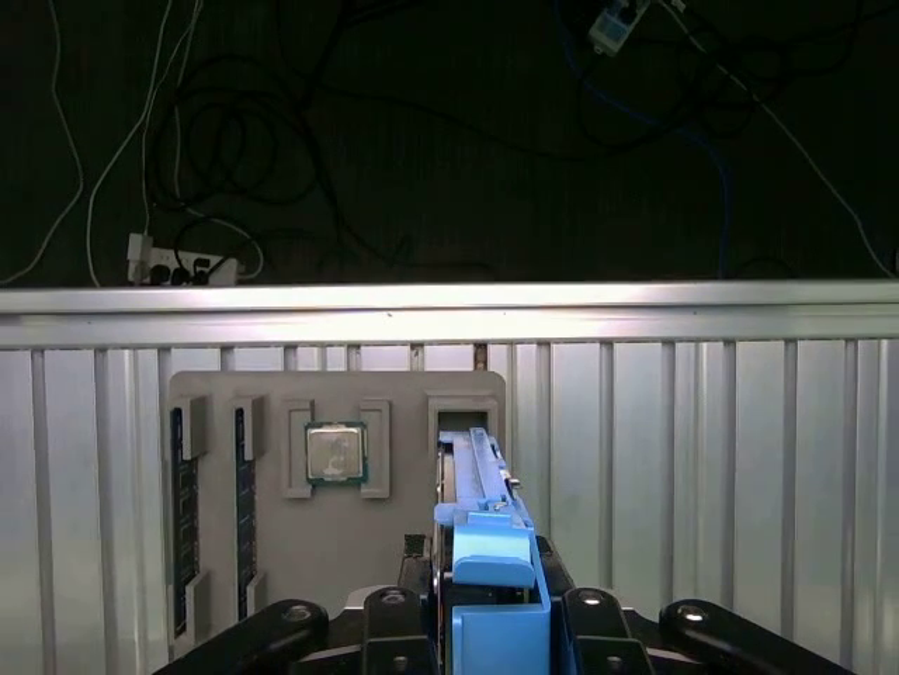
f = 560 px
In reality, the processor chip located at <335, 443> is 4 cm wide.
